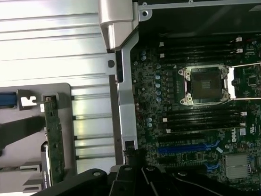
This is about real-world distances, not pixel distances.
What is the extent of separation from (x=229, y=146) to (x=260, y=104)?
10.1cm

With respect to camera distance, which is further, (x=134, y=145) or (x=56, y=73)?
(x=56, y=73)

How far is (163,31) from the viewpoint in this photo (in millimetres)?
316

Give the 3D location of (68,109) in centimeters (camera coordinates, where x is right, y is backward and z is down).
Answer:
(-12.3, -36.0, 2.4)

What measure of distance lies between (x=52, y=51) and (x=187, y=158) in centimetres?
33.6

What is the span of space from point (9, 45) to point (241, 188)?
53.4 centimetres

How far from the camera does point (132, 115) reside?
19.9 cm

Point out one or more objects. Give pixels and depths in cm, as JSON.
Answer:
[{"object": "gpu", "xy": [54, 140], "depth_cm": 30.5}, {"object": "open processor socket", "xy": [205, 83], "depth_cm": 35.4}]

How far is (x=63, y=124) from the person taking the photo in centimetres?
36.0

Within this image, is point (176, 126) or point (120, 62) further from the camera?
point (176, 126)

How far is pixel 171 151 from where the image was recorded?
35.3 centimetres

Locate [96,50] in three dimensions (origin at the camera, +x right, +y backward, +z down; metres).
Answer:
(-0.066, -0.360, -0.092)

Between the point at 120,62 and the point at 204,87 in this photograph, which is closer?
the point at 120,62

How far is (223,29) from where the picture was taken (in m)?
0.332

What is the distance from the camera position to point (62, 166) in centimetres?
33.2

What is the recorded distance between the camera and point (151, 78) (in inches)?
13.76

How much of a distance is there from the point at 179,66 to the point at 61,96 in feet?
0.754

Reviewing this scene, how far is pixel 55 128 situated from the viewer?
0.311 metres
